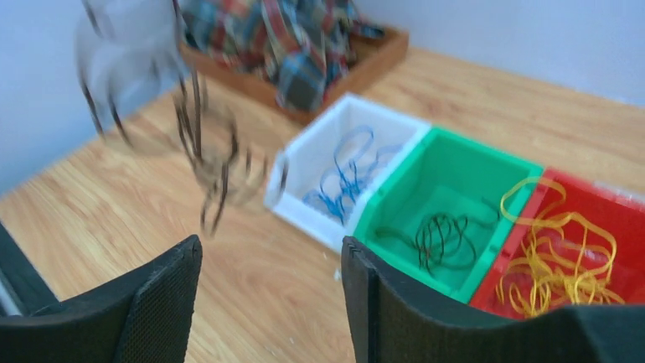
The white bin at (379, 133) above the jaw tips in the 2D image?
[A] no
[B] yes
B
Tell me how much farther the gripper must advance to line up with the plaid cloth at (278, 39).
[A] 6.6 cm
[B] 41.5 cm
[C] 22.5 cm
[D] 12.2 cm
B
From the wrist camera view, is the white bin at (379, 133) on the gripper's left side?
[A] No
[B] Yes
A
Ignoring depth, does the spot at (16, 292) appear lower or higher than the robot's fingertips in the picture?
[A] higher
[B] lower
B
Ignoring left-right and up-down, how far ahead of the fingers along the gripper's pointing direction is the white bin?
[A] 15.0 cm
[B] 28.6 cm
B
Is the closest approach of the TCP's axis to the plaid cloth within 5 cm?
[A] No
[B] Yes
A
